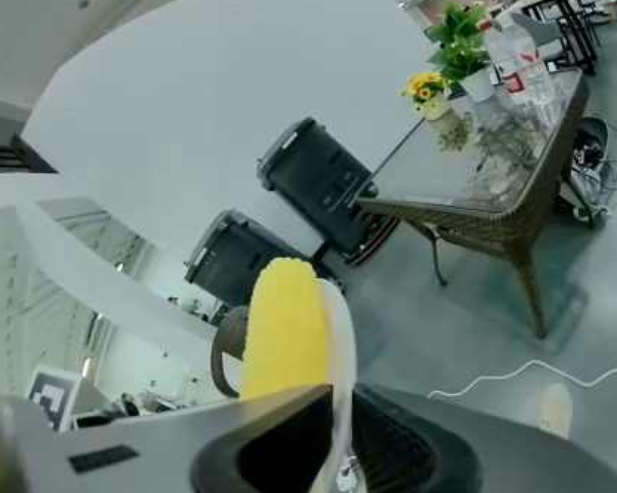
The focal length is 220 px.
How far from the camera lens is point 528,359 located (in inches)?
18.97

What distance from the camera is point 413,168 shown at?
645 mm

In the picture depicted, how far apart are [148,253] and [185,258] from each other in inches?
108.65

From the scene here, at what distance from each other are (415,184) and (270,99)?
180.6cm

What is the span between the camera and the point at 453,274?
979 mm

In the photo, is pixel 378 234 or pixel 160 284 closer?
pixel 378 234

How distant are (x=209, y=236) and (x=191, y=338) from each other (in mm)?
704

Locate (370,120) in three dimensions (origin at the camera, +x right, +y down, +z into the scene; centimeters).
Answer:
(59.4, -131.2, 214.8)

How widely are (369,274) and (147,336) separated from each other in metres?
1.622

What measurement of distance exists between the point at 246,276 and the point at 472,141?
143.8cm

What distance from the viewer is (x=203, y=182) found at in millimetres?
1905

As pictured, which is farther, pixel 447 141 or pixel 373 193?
pixel 373 193

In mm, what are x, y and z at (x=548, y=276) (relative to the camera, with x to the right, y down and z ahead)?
(931, 80, 579)

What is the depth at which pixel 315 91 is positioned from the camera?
194.9 cm

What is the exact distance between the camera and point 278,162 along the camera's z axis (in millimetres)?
1490

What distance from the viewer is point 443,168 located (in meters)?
0.521

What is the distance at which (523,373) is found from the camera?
471mm

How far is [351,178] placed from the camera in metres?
1.588

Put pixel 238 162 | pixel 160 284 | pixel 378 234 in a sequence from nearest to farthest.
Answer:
1. pixel 378 234
2. pixel 238 162
3. pixel 160 284

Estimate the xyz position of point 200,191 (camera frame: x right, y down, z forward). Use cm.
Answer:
(-93.8, -48.5, 191.9)

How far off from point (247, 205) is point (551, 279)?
2.105m

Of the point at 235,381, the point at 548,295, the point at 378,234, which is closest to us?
the point at 548,295

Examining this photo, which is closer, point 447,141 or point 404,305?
point 447,141
